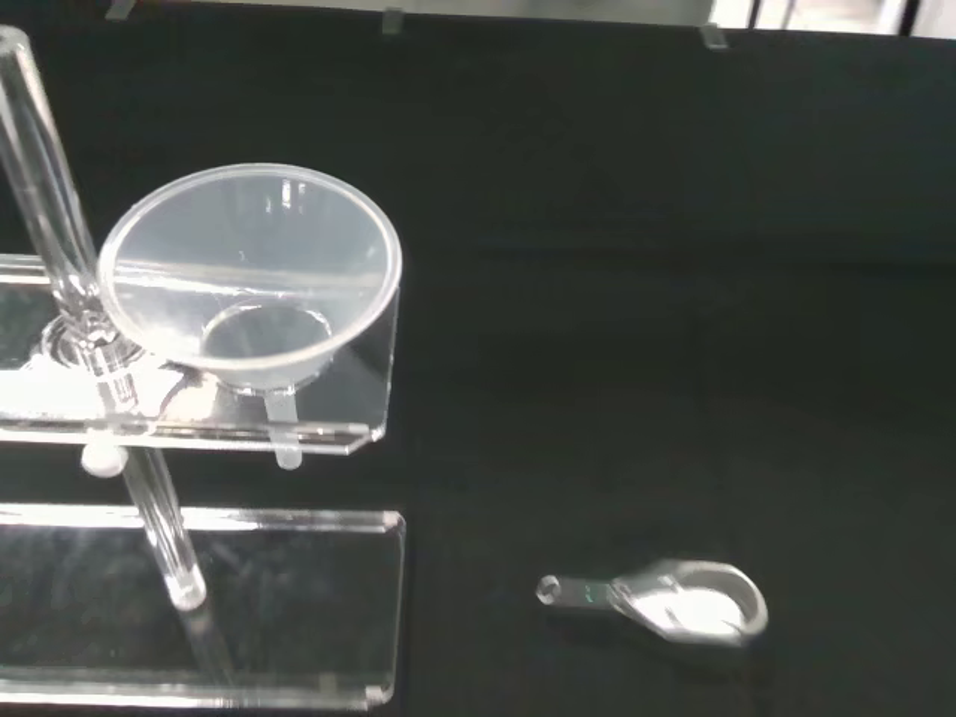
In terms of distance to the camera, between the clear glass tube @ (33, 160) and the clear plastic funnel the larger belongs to the clear plastic funnel.
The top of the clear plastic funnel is 22 cm above the work surface.
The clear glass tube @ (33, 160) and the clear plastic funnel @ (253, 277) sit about 8 cm from each other.
